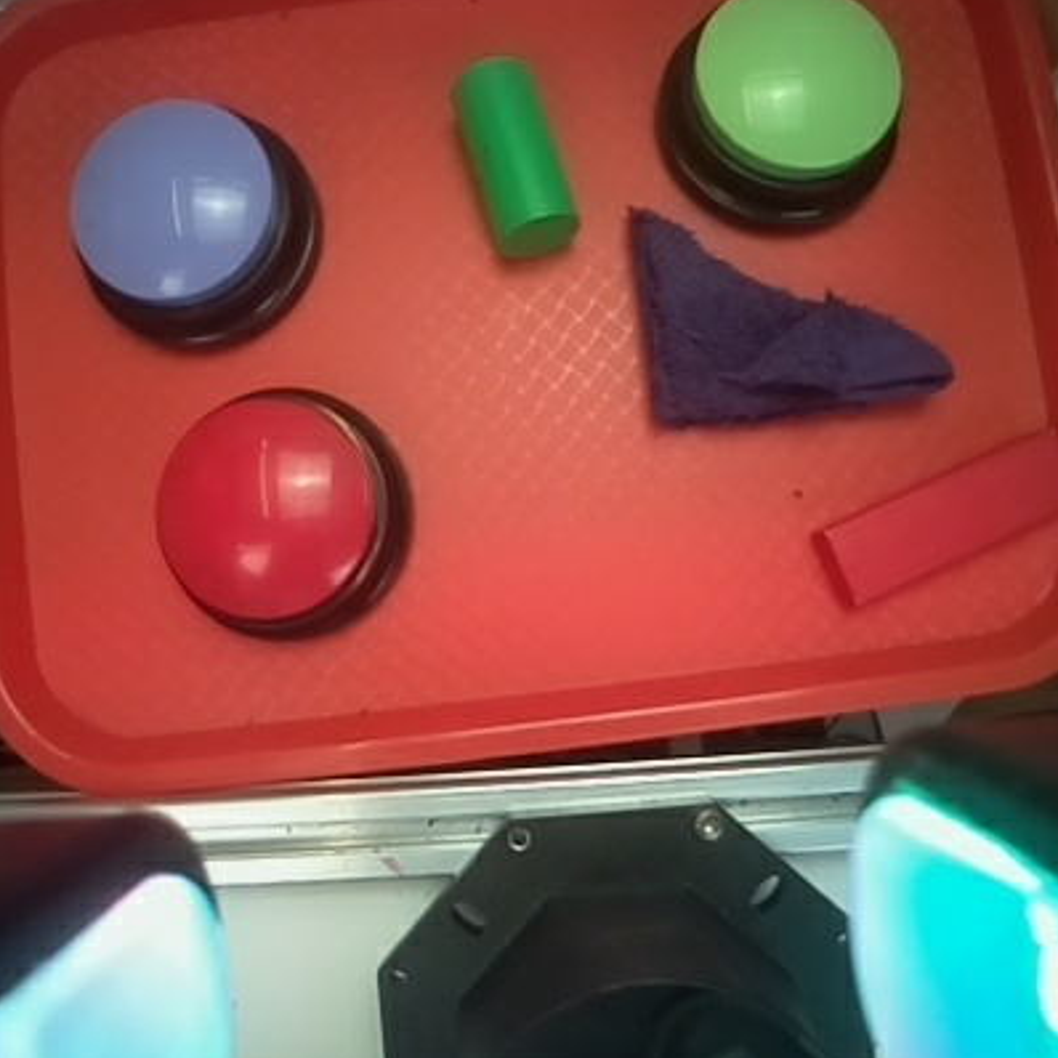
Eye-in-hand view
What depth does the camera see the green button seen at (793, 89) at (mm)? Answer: 297 mm.
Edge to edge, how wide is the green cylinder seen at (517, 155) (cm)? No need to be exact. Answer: 3 cm.
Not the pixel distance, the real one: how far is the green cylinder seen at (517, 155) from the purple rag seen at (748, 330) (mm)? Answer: 101 mm.
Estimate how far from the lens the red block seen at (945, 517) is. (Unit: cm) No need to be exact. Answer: 30 cm.
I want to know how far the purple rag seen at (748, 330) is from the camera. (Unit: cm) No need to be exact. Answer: 31 cm.
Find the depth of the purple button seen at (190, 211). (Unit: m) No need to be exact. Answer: 0.29 m.
